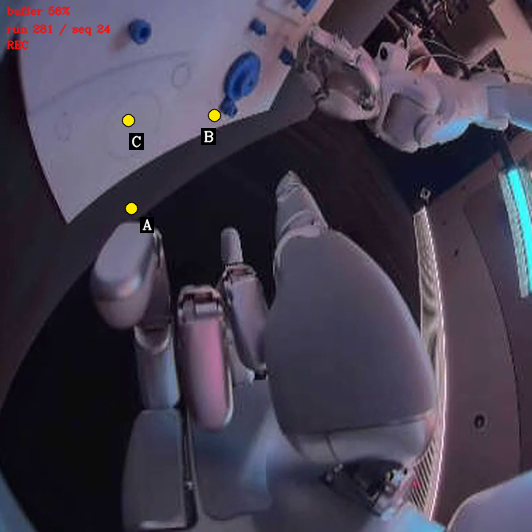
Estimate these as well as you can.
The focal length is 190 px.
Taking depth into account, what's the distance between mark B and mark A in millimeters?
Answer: approximately 161 mm
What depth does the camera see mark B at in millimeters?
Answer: approximately 245 mm
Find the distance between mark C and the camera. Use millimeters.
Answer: approximately 132 mm
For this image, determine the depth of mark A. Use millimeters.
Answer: approximately 232 mm
